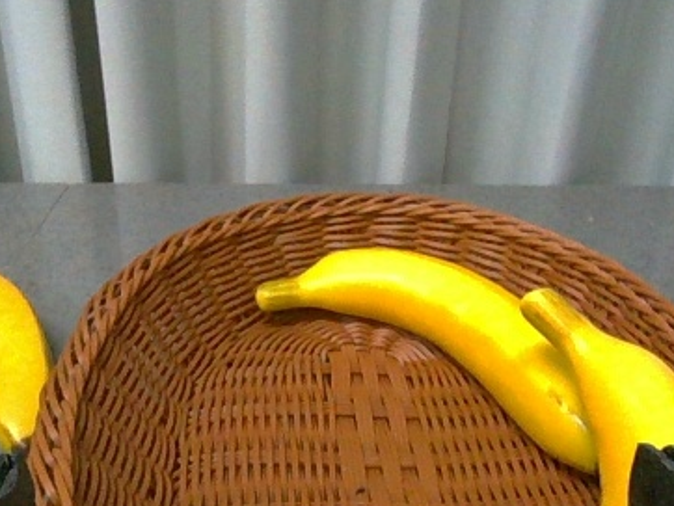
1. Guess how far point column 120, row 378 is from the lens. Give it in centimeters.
The depth is 30.1 centimeters.
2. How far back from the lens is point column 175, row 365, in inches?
13.7 inches.
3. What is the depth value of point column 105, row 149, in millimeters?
It's roughly 628 millimeters from the lens.
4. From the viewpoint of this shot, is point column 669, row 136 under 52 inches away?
Yep.
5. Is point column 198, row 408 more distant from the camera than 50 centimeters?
Nope.
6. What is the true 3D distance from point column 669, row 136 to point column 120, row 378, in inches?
I'd say 21.3 inches.
